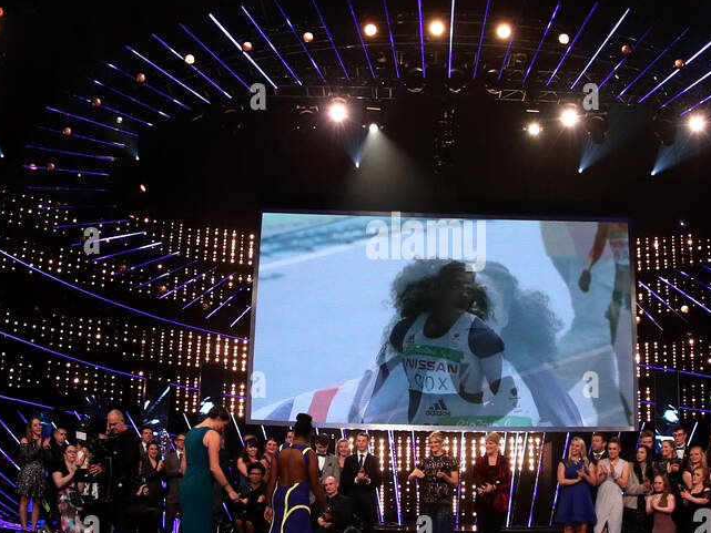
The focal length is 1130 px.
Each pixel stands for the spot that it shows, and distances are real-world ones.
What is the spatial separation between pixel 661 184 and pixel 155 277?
7999mm

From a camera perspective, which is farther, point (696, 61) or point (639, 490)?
point (696, 61)

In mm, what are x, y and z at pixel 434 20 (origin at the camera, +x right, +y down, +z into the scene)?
(960, -2980, 13684)

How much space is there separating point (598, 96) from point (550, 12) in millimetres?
1584

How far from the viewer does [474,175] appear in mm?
16663

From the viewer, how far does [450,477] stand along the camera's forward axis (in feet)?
36.6

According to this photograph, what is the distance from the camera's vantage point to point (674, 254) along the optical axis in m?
18.3

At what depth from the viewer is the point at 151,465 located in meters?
12.1

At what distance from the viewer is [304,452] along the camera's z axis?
345 inches

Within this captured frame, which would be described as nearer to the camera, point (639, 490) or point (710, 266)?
point (639, 490)

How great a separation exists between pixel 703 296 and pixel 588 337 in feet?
14.4

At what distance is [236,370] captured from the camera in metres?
18.1

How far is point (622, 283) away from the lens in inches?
593

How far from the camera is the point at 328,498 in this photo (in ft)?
37.5

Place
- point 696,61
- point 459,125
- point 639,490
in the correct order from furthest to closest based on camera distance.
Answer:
point 459,125
point 696,61
point 639,490

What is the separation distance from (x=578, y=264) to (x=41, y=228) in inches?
298

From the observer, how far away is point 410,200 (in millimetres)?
16431

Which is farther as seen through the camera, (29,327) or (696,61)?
(29,327)

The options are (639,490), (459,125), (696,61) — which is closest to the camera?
(639,490)

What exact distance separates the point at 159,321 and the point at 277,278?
386 centimetres

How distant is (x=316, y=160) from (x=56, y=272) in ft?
13.8

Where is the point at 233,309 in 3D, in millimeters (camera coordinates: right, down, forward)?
(-1937, 695, 18130)

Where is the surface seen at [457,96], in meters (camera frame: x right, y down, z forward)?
(1.32, -2.18, 14.50)
